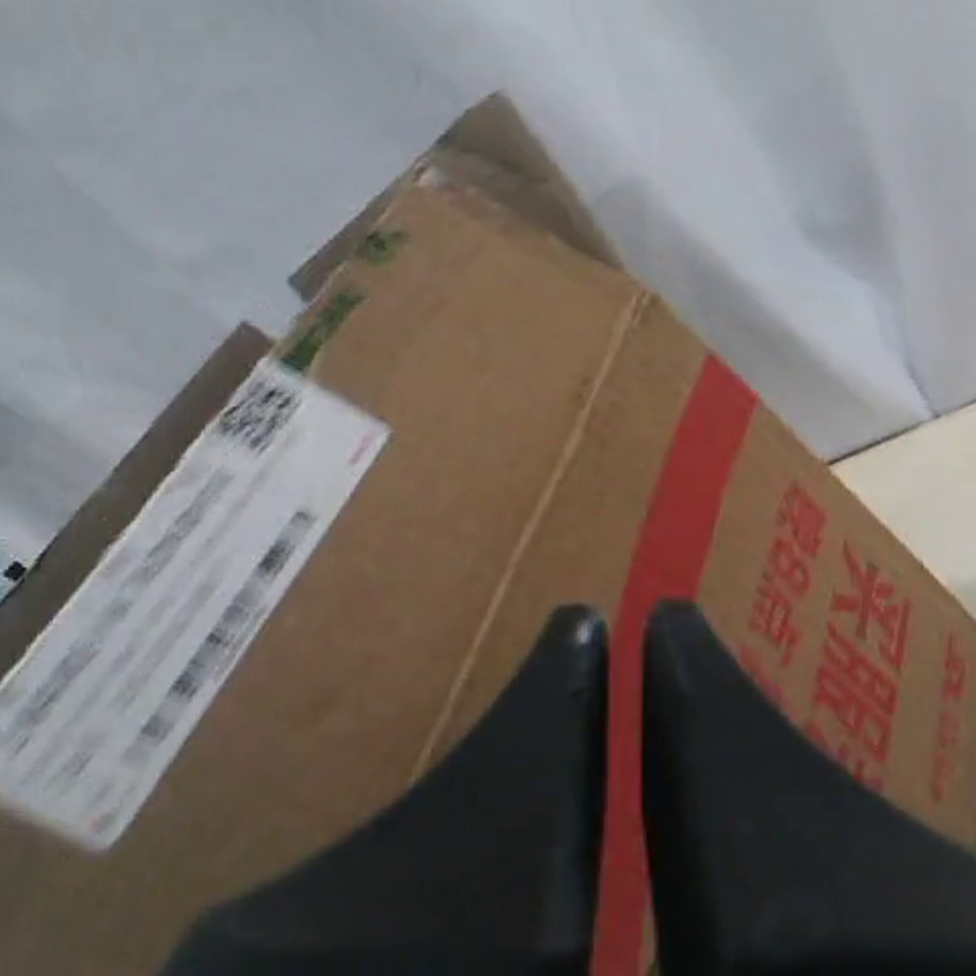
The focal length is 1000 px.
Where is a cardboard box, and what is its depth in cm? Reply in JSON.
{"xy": [574, 456], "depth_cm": 22.6}
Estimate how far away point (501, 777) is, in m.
0.08
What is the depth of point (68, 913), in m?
0.17
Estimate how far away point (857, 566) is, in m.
0.28
